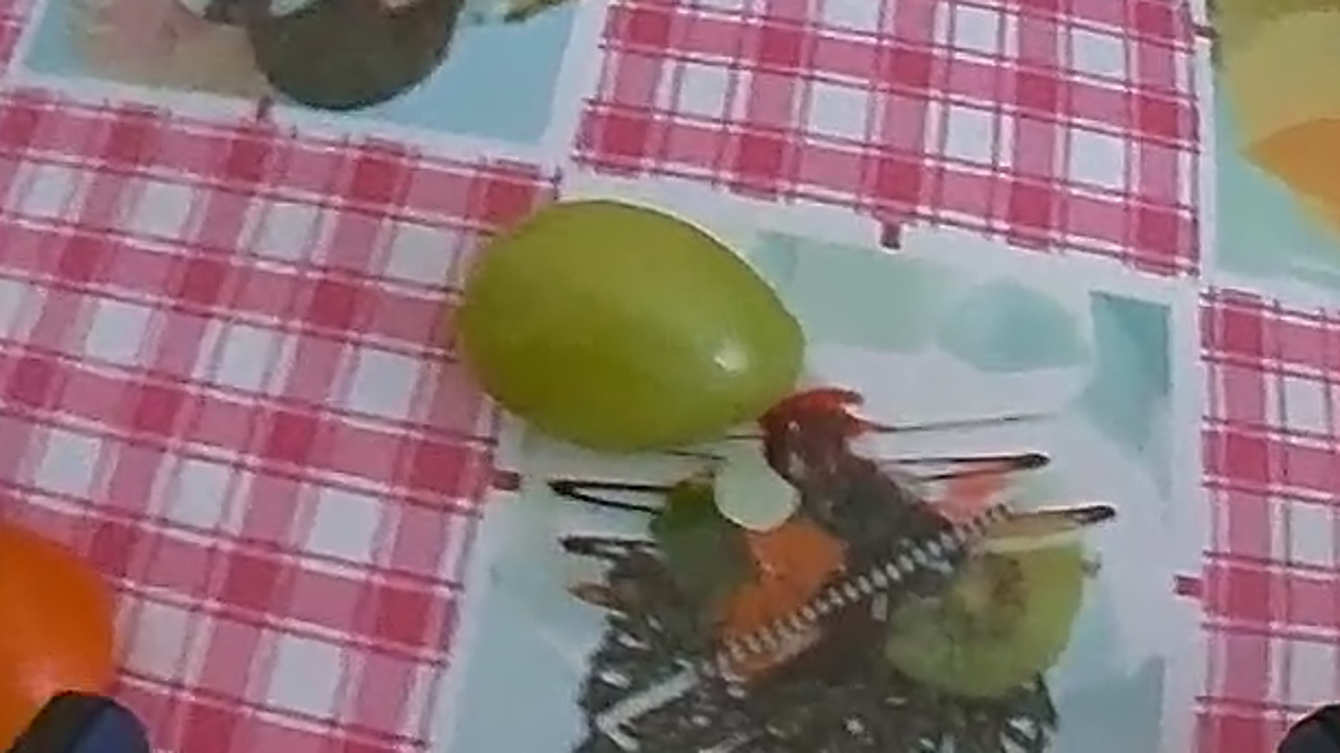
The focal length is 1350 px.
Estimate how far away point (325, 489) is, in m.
0.217
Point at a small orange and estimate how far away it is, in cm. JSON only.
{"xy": [1, 622], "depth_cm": 17.3}
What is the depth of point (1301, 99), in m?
0.267
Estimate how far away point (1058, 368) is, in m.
0.236
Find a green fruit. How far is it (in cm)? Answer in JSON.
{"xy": [609, 325], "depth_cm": 20.0}
